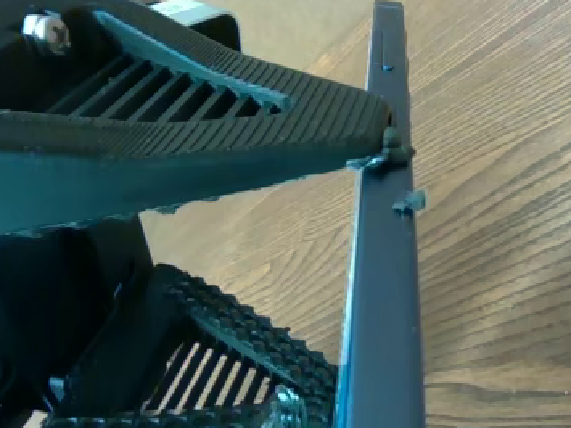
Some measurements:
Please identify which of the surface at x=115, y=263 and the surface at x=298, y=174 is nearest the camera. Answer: surface at x=298, y=174
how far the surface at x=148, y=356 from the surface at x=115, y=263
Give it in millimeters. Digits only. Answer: 29
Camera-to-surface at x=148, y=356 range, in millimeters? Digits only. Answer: 145
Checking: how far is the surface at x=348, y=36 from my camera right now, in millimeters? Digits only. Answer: 534
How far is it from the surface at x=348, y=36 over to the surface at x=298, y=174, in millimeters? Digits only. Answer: 494
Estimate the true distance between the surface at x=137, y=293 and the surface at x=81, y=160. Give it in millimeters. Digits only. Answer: 94
